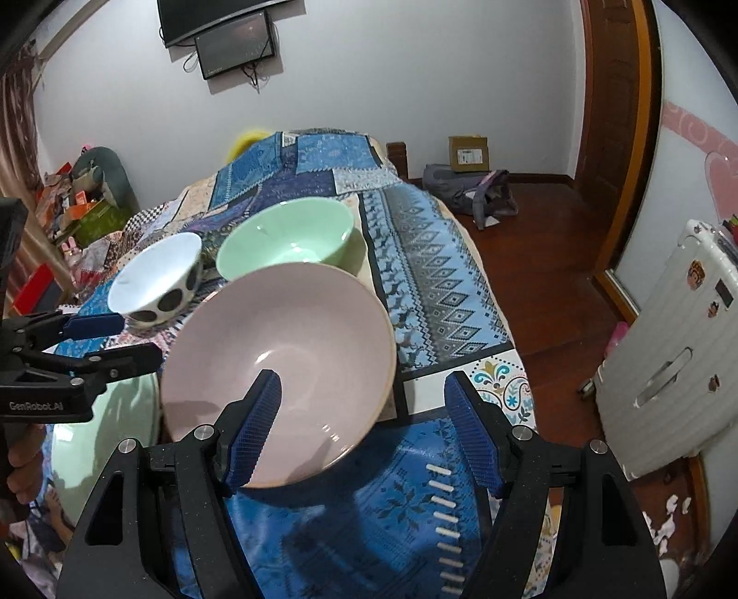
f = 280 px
Is a cardboard box visible? Reply YES or NO.
YES
What depth does the camera see the spot at (407, 229) at?
Approximately 0.277 meters
Ranking the spot at (175, 151) and the bed cover at (438, 286) by distance from the camera, which comes out farther?
The spot at (175, 151)
Locate a green bowl and estimate the distance from the camera (meters).
(286, 242), 0.327 meters
Distance to the spot at (557, 237) exceeds distance to the spot at (373, 295) by how much?
Approximately 1.039 meters
Where in the image do you see the grey bag, and how far from the camera (in meters)?
(471, 189), 1.239 meters
